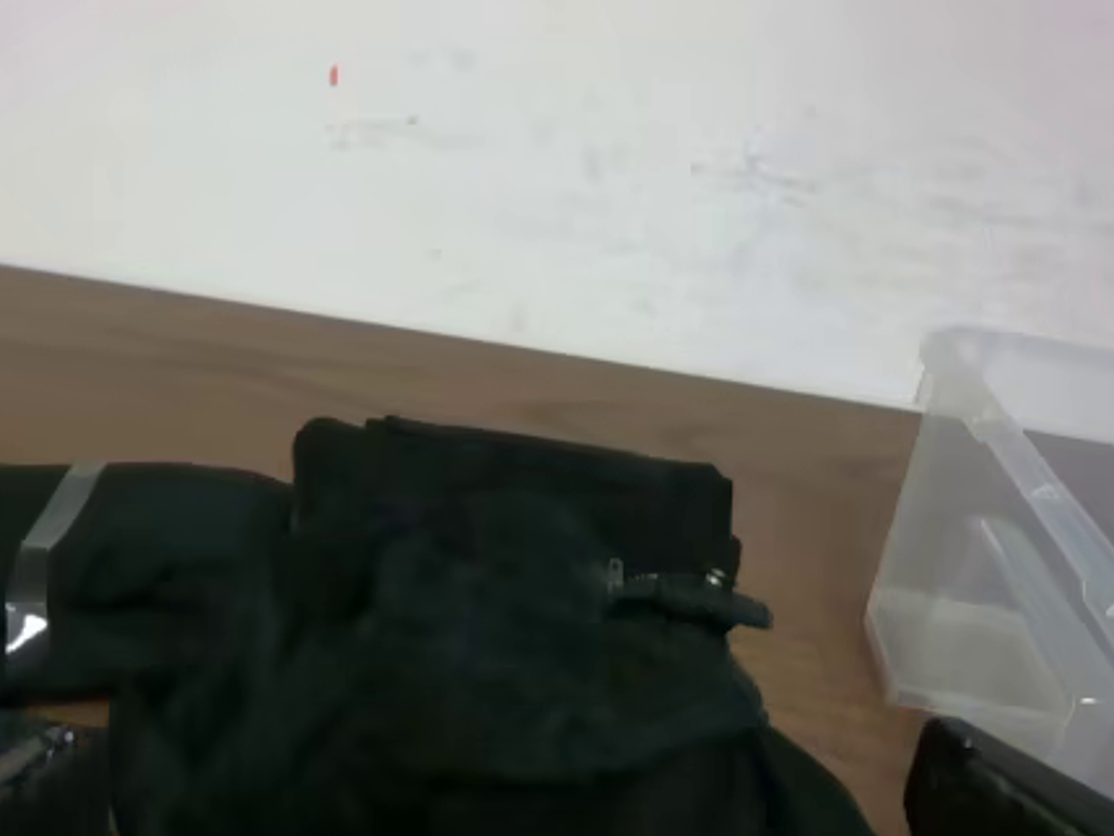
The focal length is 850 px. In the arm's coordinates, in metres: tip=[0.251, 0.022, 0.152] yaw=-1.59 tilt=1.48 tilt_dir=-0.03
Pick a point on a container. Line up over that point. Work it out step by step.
Container: at (1091, 619)
Spot straight below the gripper: below the image
Error right in the image ≈ 0.158 m
Error up in the image ≈ 0.096 m
Image right, in the arm's axes = (cos(yaw), sin(yaw)) = (cos(-1.59), sin(-1.59)) = (-0.019, -1.000)
Image up, in the arm's axes = (-sin(yaw), cos(yaw)) = (1.000, -0.019)
Move = error right × image right + error up × image up = 0.158 × (-0.019, -1.000) + 0.096 × (1.000, -0.019) = (0.093, -0.160) m
Target = tip + move = (0.251, 0.022) + (0.093, -0.160) = (0.344, -0.138) m
Length of the move = √(0.093² + (-0.160)²) = 0.185 m
Lined up before moving (within 0.02 m)? 0.185 ≥ 0.02, so no
